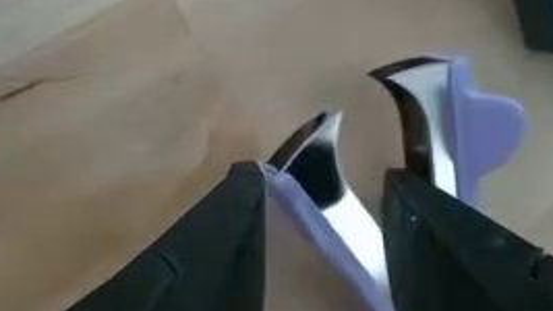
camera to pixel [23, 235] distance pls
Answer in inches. The camera is 4.6 inches from pixel [23, 235].
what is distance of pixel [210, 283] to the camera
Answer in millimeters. It's roughly 69 millimeters from the lens.
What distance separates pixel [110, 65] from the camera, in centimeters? Roughly 12.2 centimeters from the viewpoint.
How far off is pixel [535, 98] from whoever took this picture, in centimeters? 16.0 centimeters from the camera.
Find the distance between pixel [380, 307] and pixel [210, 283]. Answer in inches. Somewhere around 2.8 inches.
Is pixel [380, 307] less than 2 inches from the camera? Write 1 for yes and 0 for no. 0
